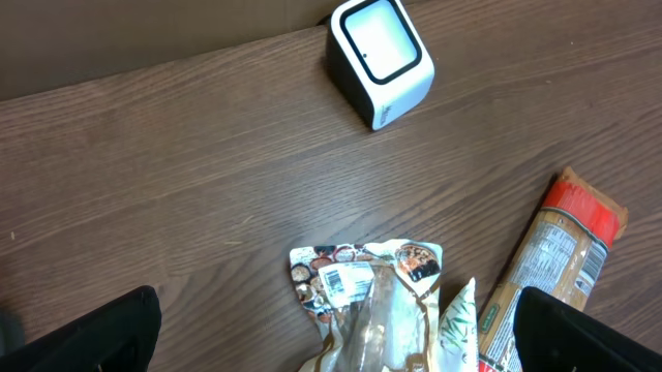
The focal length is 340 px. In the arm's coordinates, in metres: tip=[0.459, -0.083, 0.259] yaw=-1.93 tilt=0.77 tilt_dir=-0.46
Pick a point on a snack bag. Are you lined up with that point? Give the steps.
Snack bag: at (366, 285)
Going straight down, the gripper lands at: (305, 298)
Gap right in the picture ≈ 0.056 m
Gap up in the picture ≈ 0.013 m
Picture right, in the arm's axes = (cos(yaw), sin(yaw)) = (cos(-1.93), sin(-1.93)) = (-0.352, -0.936)
Picture up, in the arm's axes = (-sin(yaw), cos(yaw)) = (0.936, -0.352)
Move = gap right × picture right + gap up × picture up = 0.056 × (-0.352, -0.936) + 0.013 × (0.936, -0.352) = (-0.008, -0.057) m
Goal = tip + move = (0.459, -0.083) + (-0.008, -0.057) = (0.451, -0.140) m
Length of the move = √((-0.008)² + (-0.057)²) = 0.058 m
Lined up (within 0.02 m)? 0.058 ≥ 0.02, so no
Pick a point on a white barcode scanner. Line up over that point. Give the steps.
White barcode scanner: at (380, 66)
Going straight down, the gripper lands at: (305, 298)
Gap right in the picture ≈ 0.068 m
Gap up in the picture ≈ 0.233 m
Picture right, in the arm's axes = (cos(yaw), sin(yaw)) = (cos(-1.93), sin(-1.93)) = (-0.352, -0.936)
Picture up, in the arm's axes = (-sin(yaw), cos(yaw)) = (0.936, -0.352)
Move = gap right × picture right + gap up × picture up = 0.068 × (-0.352, -0.936) + 0.233 × (0.936, -0.352) = (0.194, -0.146) m
Goal = tip + move = (0.459, -0.083) + (0.194, -0.146) = (0.653, -0.229) m
Length of the move = √(0.194² + (-0.146)²) = 0.243 m
Lined up before the move (within 0.02 m)? 0.243 ≥ 0.02, so no
